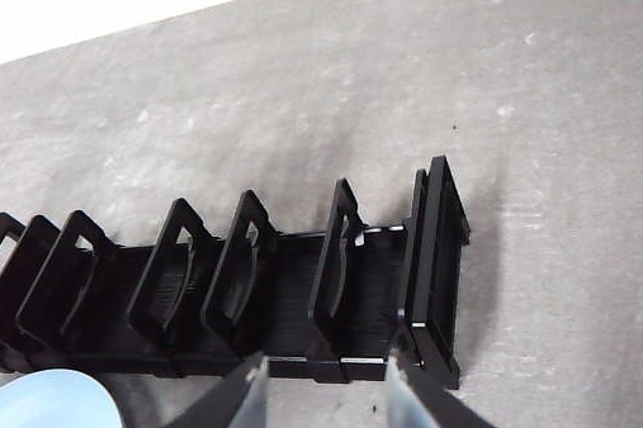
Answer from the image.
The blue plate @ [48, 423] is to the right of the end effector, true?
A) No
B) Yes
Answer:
A) No
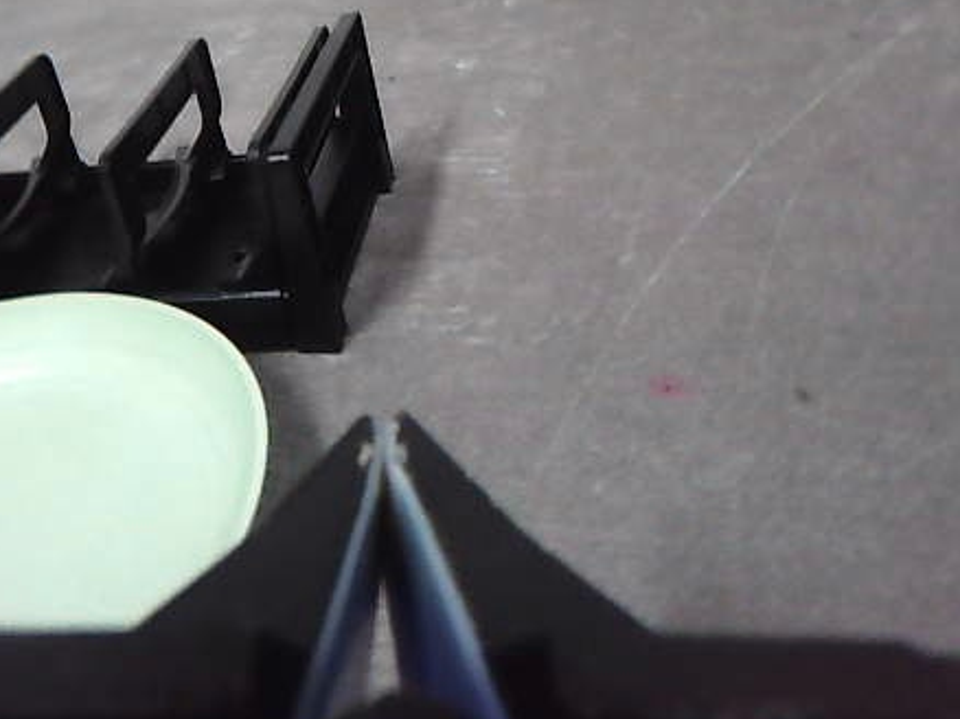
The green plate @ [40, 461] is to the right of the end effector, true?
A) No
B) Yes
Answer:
A) No
